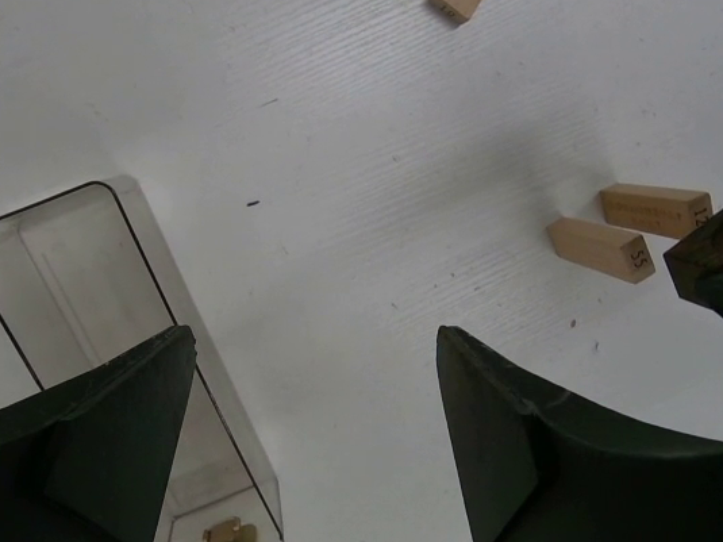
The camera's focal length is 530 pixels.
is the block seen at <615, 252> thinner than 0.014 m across Nope
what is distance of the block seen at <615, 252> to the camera 285 mm
